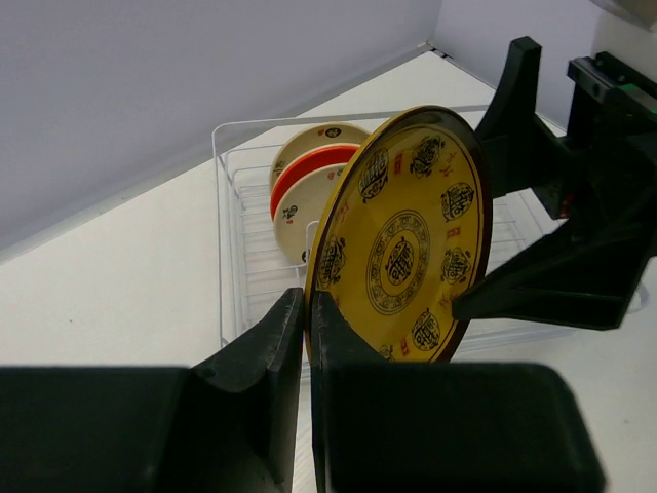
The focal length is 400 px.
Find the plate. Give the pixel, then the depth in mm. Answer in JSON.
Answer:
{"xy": [406, 248], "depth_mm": 206}

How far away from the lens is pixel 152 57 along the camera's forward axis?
48.5cm

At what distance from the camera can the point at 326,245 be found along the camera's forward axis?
15.2cm

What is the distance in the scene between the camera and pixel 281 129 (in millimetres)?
649

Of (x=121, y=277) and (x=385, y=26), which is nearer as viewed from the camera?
(x=121, y=277)

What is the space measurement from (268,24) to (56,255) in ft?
1.38

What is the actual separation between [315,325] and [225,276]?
1.308 ft

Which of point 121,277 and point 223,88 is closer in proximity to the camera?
point 121,277

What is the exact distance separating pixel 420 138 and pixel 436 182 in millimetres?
32

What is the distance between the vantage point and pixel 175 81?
527 millimetres

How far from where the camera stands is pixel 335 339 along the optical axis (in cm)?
9.7

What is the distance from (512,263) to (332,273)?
94 mm

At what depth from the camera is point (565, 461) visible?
2.9 cm

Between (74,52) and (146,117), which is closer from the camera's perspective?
(74,52)

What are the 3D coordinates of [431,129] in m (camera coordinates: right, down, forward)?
(0.048, -0.055, 0.181)

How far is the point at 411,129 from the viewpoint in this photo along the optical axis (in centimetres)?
17.2

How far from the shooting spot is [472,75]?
0.80m

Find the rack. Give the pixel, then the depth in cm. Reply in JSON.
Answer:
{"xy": [234, 196], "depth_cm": 56.6}

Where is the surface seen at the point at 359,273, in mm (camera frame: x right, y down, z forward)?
(16, 9, 183)
